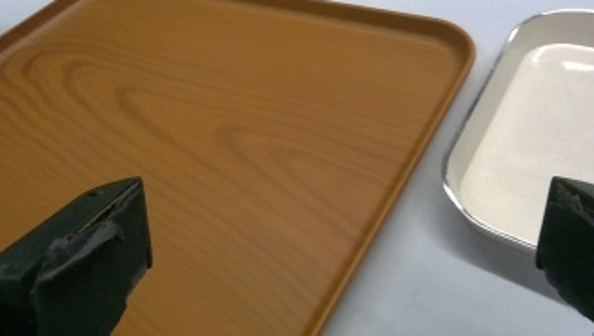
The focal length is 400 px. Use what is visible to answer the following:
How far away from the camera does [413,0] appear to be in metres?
0.278

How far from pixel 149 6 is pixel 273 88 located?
18.3 centimetres

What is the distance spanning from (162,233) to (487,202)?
0.504ft

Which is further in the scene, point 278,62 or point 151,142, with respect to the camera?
point 278,62

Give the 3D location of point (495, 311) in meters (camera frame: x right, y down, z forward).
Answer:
(0.074, 0.054, 0.145)

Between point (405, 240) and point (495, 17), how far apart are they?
17.0 centimetres

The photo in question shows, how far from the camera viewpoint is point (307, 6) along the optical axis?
0.284m

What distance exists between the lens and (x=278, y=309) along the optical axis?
161 millimetres

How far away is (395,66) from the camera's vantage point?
0.234 m

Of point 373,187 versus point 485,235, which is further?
point 373,187

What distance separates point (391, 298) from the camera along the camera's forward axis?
0.513ft

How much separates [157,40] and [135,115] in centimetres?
8.3

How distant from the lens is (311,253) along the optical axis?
173mm

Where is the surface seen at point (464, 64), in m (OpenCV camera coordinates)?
(0.093, -0.058, 0.216)

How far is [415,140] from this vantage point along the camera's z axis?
0.648 feet

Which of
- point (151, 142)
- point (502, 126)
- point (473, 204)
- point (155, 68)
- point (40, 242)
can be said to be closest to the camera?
point (40, 242)

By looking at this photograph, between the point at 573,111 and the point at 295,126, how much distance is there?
0.141m

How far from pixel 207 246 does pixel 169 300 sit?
0.028 meters

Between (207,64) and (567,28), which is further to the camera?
(207,64)

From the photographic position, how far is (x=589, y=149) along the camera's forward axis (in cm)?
17.6

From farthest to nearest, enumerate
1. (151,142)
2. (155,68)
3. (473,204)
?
(155,68), (151,142), (473,204)

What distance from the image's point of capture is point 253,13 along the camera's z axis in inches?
11.93

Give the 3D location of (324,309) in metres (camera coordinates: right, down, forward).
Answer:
(0.011, 0.056, 0.156)
